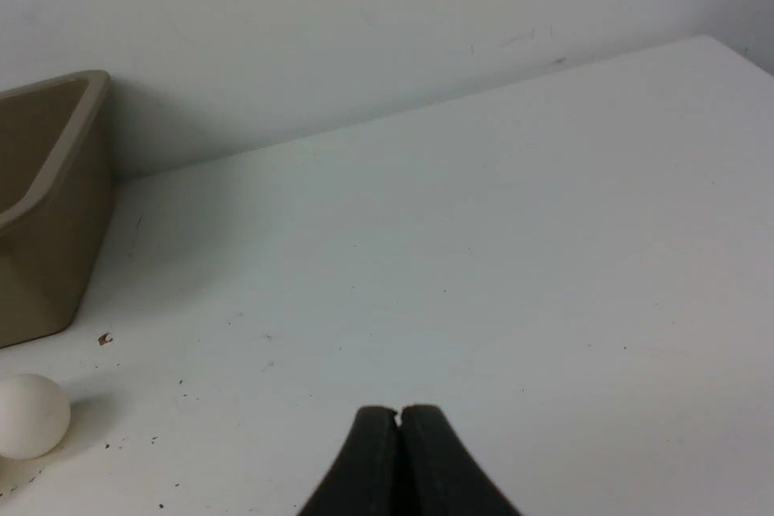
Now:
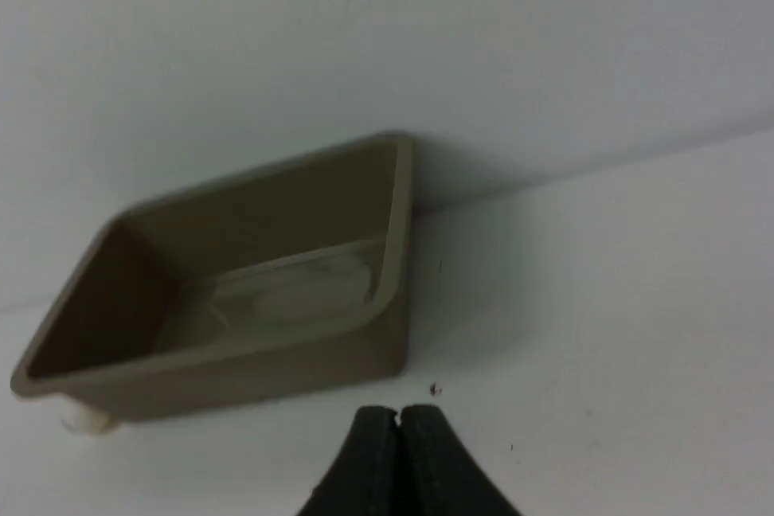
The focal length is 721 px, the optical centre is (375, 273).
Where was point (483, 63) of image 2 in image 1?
[181, 3]
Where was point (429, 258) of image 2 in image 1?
[128, 218]
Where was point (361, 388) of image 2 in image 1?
[19, 344]
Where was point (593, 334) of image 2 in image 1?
[288, 265]
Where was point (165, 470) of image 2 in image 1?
out of view
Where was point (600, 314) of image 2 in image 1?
[297, 248]
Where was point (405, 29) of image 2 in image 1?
out of view
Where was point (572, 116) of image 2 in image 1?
[281, 73]
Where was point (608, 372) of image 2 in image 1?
[298, 296]
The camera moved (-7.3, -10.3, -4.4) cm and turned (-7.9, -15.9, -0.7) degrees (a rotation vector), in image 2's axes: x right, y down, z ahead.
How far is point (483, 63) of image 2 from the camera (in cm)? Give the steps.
Match in image 1: (181, 3)
Lens distortion: small
Without the rotation = (181, 3) rotated by (7.9, 15.9, 0.7) degrees = (384, -107)
Parallax in y = -107 - 63 = -170 px
Pixels from centre = -107 - 273 = -380 px
Depth = (focal length * move down - pixels from centre * move ahead) / parallax = (721 * (-10.3) - (-380) * (-4.4)) / (-170) = (-7426.3 - 1672) / (-170) = -9098.3 / (-170) = 53.5 cm
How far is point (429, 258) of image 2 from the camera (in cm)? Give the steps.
Match in image 1: (128, 218)
Lens distortion: small
Without the rotation = (128, 218) rotated by (7.9, 15.9, 0.7) degrees = (336, 120)
Parallax in y = 120 - 258 = -138 px
Pixels from centre = 120 - 273 = -153 px
Depth = (focal length * move down - pixels from centre * move ahead) / parallax = (721 * (-10.3) - (-153) * (-4.4)) / (-138) = (-7426.3 - 673.2) / (-138) = -8099.5 / (-138) = 58.7 cm
